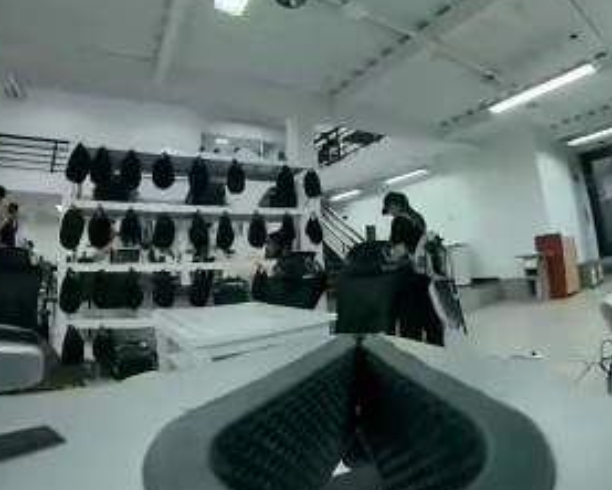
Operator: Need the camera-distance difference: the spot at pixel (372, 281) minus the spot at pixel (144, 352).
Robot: roughly -0.76 m
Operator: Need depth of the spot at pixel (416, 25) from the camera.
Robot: roughly 2.37 m
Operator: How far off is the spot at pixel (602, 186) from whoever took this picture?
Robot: roughly 4.37 m
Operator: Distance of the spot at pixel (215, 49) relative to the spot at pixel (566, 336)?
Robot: roughly 4.28 m
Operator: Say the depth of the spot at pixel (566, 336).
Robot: roughly 2.61 m
